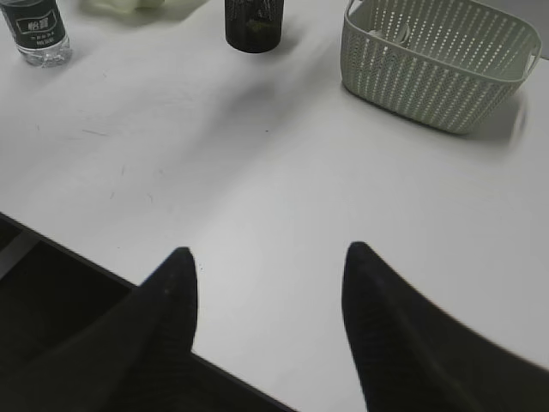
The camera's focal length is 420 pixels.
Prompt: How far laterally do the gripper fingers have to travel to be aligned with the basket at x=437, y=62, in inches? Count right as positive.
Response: 6.8

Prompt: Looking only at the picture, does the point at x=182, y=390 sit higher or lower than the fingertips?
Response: lower

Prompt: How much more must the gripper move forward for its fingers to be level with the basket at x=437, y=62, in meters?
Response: 0.336

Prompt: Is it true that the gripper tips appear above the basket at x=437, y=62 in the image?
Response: no

